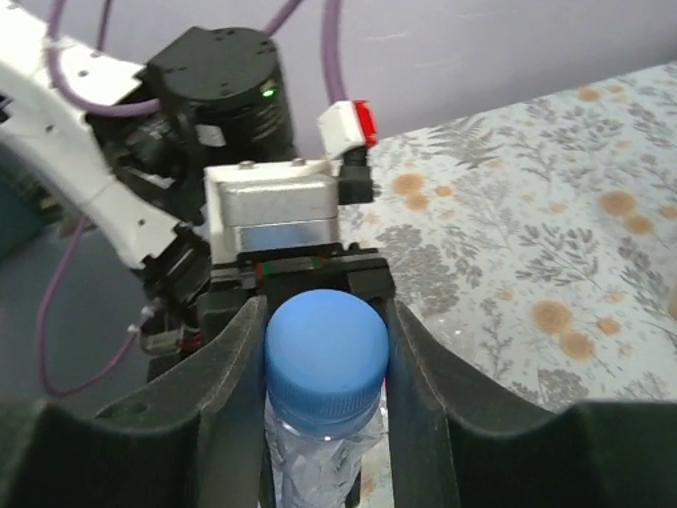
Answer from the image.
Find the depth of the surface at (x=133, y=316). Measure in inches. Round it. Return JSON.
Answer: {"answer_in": 28}
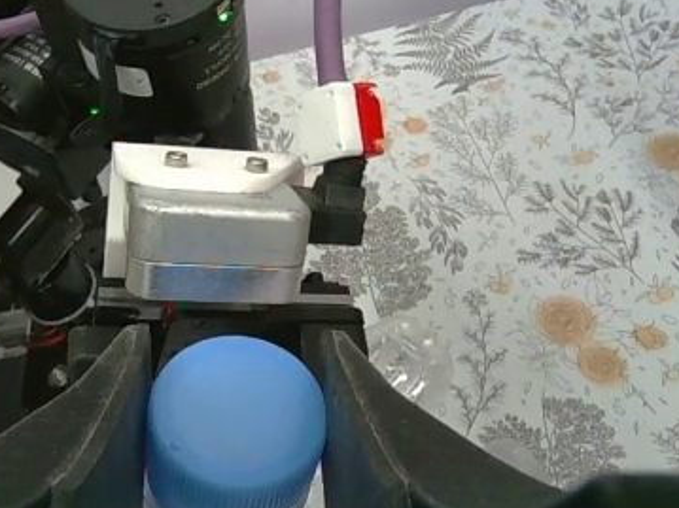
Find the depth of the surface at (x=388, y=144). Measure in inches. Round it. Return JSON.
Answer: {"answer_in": 27}
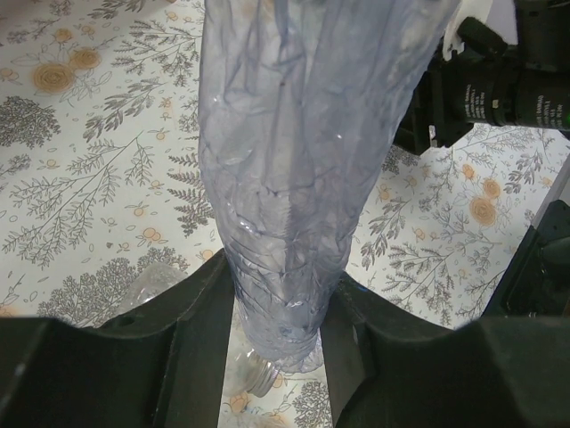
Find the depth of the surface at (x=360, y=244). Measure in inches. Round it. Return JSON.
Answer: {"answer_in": 15}
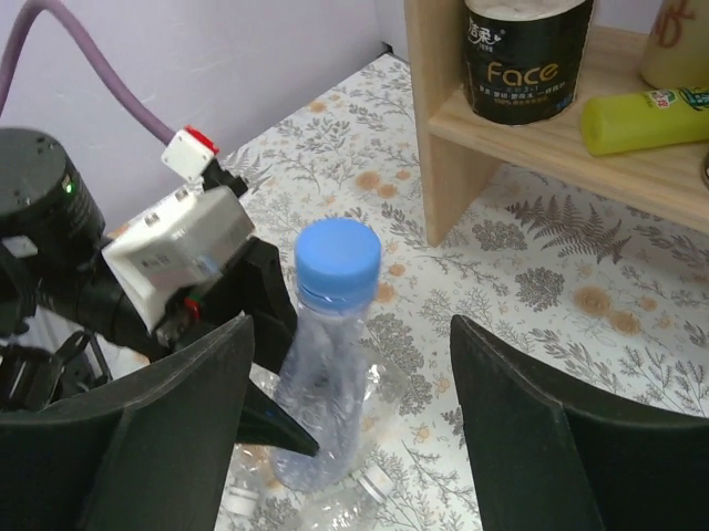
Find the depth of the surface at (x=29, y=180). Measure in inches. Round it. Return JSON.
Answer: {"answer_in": 8}
